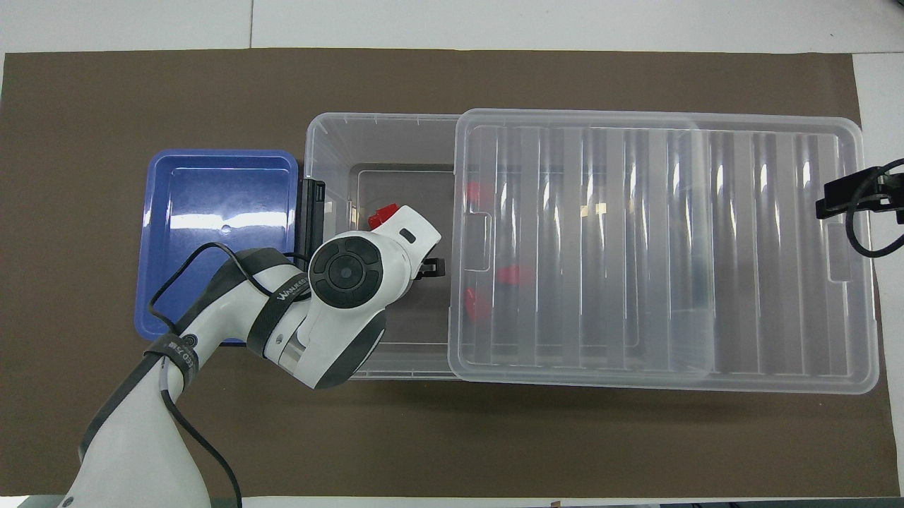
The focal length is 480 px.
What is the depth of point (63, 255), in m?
0.855
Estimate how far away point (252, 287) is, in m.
0.490
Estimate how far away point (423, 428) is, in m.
0.821
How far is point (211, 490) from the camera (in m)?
0.809
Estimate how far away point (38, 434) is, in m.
0.817
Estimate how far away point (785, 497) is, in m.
0.811
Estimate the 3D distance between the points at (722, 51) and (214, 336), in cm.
96.4
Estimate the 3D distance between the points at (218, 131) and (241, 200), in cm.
13.9
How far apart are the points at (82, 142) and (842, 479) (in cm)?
145.4
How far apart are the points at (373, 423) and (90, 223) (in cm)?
62.1
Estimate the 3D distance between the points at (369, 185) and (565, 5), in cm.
50.4
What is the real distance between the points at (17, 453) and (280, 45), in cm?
83.5
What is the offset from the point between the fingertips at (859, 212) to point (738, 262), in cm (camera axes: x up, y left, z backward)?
-5.9, 5.3, -14.0
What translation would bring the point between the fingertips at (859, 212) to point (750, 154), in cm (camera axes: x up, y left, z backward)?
9.8, 2.7, -15.5
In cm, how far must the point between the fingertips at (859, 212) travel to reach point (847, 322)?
19.8
